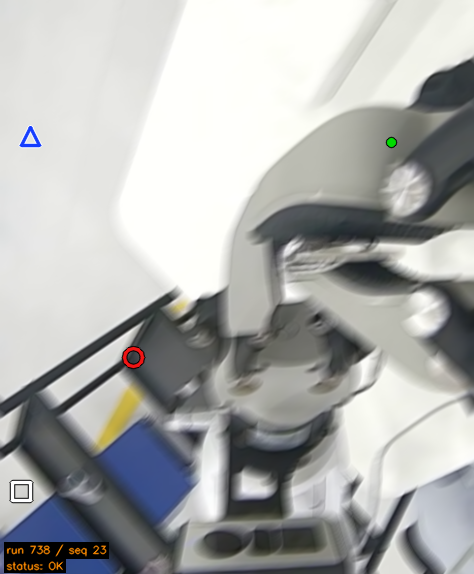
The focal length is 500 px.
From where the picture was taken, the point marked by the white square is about 383.2 centimetres away.
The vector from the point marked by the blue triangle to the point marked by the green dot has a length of 215.4 centimetres.
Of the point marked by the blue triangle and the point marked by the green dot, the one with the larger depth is the point marked by the blue triangle.
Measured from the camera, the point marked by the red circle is 143.2 centimetres away.
